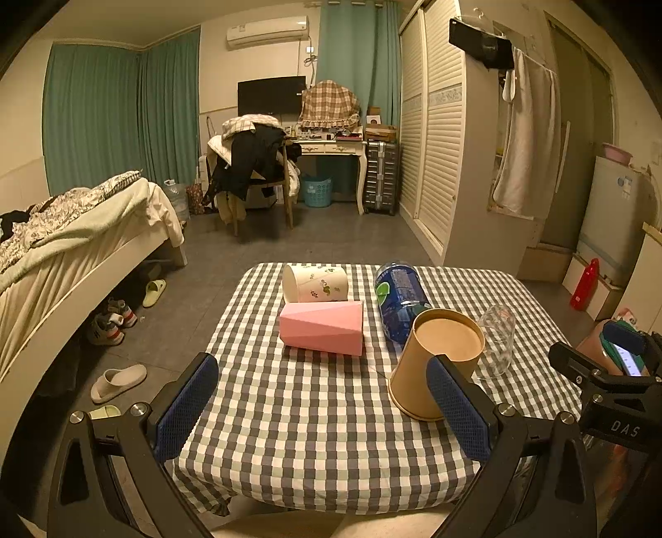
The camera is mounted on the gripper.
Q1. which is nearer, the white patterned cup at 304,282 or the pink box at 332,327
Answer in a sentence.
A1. Between the white patterned cup at 304,282 and the pink box at 332,327, the one that comes first in depth is the pink box.

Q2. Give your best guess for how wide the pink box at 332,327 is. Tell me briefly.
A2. The pink box at 332,327 measures 5.4 centimetres across.

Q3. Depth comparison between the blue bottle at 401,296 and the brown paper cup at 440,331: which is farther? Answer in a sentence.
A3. Between the brown paper cup at 440,331 and the blue bottle at 401,296, the one that lies farther from the camera is the blue bottle.

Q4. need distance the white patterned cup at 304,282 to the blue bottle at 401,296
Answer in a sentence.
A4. The segment joining the white patterned cup at 304,282 and the blue bottle at 401,296 has a length of 12.3 centimetres.

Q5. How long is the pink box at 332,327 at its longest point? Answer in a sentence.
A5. The estimate for the length of the pink box at 332,327 is 9.3 centimetres.

